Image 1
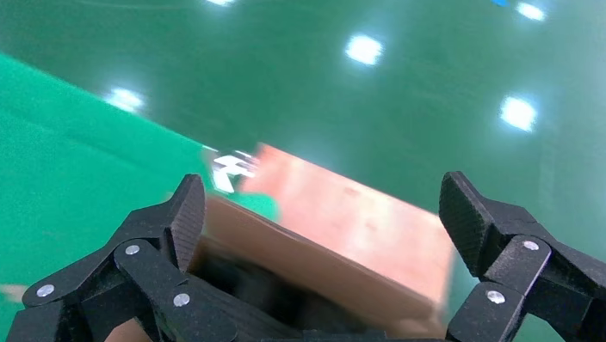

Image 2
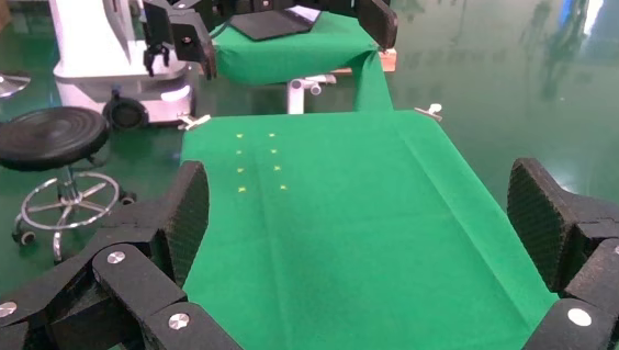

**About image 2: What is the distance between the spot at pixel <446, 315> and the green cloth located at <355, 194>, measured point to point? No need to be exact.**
28 cm

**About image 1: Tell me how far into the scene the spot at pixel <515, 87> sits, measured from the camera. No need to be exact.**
67 cm

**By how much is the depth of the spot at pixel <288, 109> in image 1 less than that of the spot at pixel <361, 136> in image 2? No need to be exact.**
41 cm

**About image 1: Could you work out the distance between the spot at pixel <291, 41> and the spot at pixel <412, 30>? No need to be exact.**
23 cm

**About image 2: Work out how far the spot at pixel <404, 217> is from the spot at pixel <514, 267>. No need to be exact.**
19 cm

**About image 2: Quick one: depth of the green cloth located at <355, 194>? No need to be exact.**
86 cm

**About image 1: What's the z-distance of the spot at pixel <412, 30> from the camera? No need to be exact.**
68 cm

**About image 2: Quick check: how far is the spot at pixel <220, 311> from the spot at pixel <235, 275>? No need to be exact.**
6 cm

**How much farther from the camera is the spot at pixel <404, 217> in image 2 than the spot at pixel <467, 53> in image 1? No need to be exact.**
13 cm

